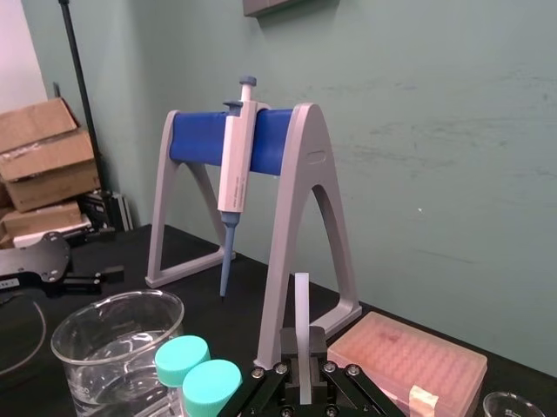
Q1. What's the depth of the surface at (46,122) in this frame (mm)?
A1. 1557 millimeters

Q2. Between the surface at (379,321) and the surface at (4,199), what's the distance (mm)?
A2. 2108 millimeters

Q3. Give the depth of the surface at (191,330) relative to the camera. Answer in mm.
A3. 441 millimeters

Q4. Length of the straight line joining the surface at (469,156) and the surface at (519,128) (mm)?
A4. 83 millimeters

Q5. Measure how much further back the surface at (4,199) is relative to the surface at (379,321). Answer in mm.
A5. 1419 millimeters

